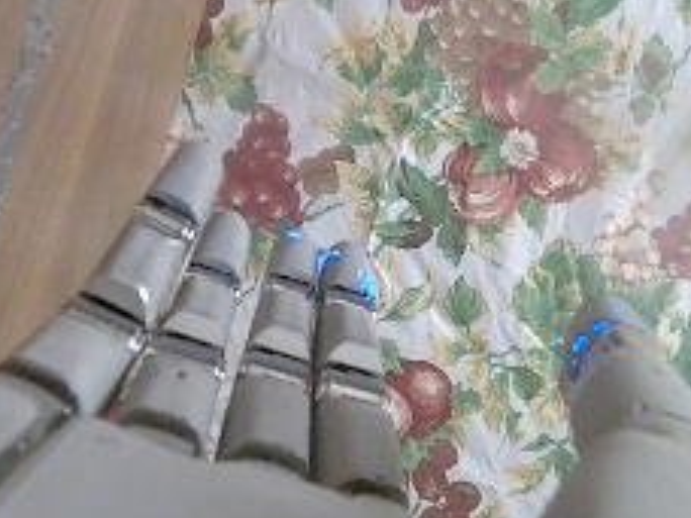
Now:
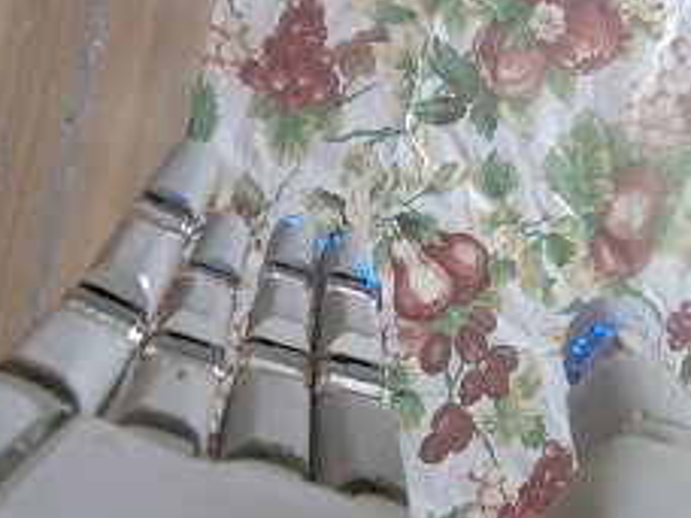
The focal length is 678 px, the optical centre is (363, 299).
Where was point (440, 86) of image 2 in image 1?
[406, 208]
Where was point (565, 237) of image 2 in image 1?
[533, 370]
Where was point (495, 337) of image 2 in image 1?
[456, 473]
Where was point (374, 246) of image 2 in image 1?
hidden
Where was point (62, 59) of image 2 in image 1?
out of view
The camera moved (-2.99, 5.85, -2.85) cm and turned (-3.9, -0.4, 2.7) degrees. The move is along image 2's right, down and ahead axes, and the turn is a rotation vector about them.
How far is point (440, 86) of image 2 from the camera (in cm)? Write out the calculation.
Same point in image 1: (406, 208)
Lens distortion: small, but non-square pixels can throw off triangulation
Depth ≈ 56.7 cm
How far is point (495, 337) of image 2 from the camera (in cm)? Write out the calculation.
Same point in image 1: (456, 473)
Lens distortion: small, but non-square pixels can throw off triangulation
Depth ≈ 59.4 cm
